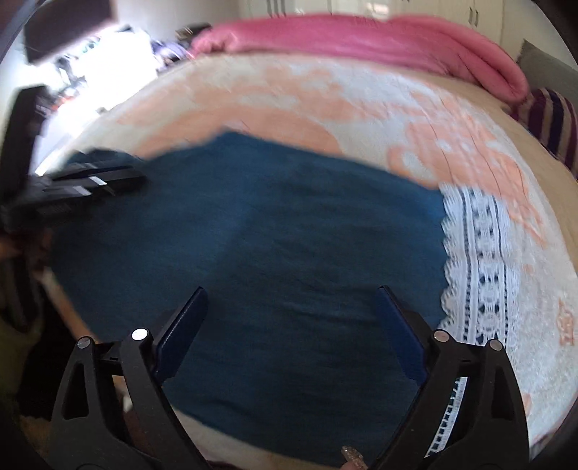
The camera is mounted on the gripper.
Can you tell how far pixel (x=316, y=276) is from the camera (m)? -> It's roughly 0.135 m from the lens.
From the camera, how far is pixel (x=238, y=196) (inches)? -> Close to 7.0 in.
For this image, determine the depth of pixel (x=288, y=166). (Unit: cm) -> I'd estimate 19.5 cm.
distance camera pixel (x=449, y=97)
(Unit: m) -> That's 0.356 m.
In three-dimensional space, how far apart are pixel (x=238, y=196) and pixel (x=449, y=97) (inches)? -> Roughly 21.5 in.
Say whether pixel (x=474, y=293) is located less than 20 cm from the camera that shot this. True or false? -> true
